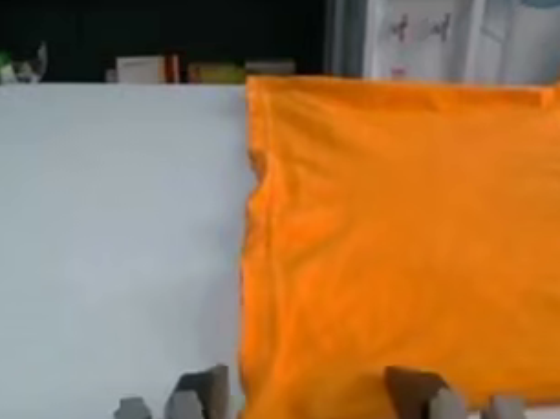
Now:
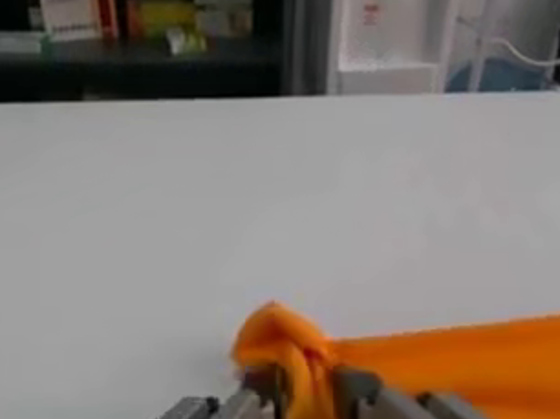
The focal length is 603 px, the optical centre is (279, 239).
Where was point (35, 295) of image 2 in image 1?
[144, 159]
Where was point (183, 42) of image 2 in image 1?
hidden
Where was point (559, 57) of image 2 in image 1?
out of view
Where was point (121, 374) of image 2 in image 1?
[196, 186]
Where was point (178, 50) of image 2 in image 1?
hidden
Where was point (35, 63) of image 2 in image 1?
hidden
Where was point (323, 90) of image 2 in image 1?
hidden
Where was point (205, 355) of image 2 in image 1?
[244, 182]
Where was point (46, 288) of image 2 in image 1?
[150, 157]
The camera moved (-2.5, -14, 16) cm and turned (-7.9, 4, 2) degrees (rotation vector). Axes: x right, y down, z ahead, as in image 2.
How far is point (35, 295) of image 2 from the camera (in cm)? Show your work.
Same point in image 1: (144, 159)
Lens distortion: small
Corrected for the turn = (144, 159) rotated by (7.9, -4, -2) degrees = (90, 76)
Shift in y = 76 - 295 = -219 px
Pixels from centre = 76 - 239 = -163 px
Depth = (focal length · move down - pixels from centre · move ahead) / shift = (603 · (-14) - (-163) · 16) / (-219) = (-8442 - (-2608)) / (-219) = -5834 / (-219) = 26.6 cm
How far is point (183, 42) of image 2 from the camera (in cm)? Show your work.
Same point in image 1: hidden, so can't triangulate
Depth ≈ 143.0 cm
